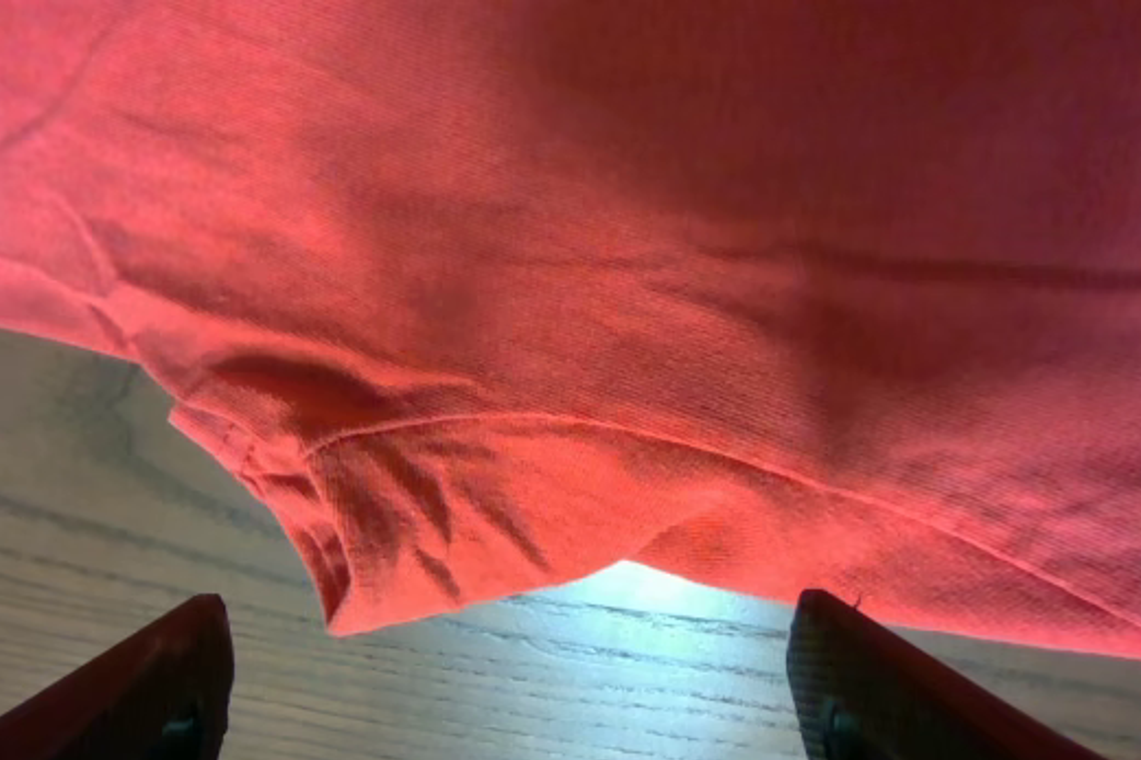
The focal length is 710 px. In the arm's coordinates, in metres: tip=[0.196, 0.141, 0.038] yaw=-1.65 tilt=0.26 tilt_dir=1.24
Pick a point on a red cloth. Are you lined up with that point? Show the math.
Red cloth: pixel (699, 288)
Going straight down, the gripper lands at: (562, 501)
Offset right in the image ≈ 0.021 m
Offset up in the image ≈ 0.041 m
Image right, in the arm's axes = (cos(yaw), sin(yaw)) = (cos(-1.65), sin(-1.65)) = (-0.079, -0.997)
Image up, in the arm's axes = (-sin(yaw), cos(yaw)) = (0.997, -0.079)
Move = offset right × image right + offset up × image up = 0.021 × (-0.079, -0.997) + 0.041 × (0.997, -0.079) = (0.039, -0.024) m
Goal = tip + move = (0.196, 0.141) + (0.039, -0.024) = (0.235, 0.117) m
Distance to move = √(0.039² + (-0.024)²) = 0.046 m
Lined up (within 0.02 m)? 0.046 ≥ 0.02, so no
